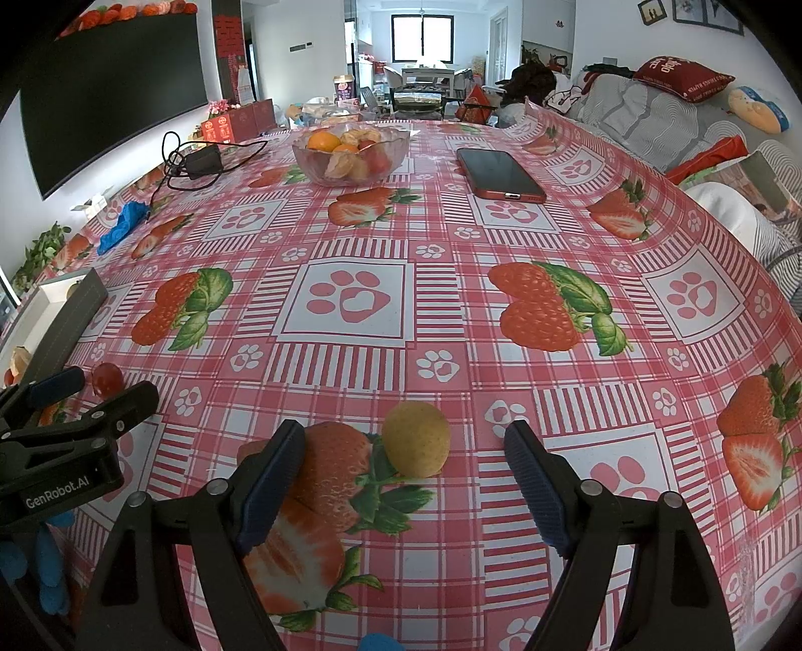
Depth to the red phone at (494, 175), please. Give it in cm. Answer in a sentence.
The distance between the lens and the red phone at (494, 175) is 28.7 cm.
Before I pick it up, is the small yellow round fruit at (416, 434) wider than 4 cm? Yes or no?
no
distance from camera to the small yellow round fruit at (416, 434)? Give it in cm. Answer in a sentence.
The estimated depth of the small yellow round fruit at (416, 434) from the camera is 10.1 cm.
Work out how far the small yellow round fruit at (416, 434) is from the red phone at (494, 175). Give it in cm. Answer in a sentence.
A straight line from the small yellow round fruit at (416, 434) to the red phone at (494, 175) would be 29.6 cm long.
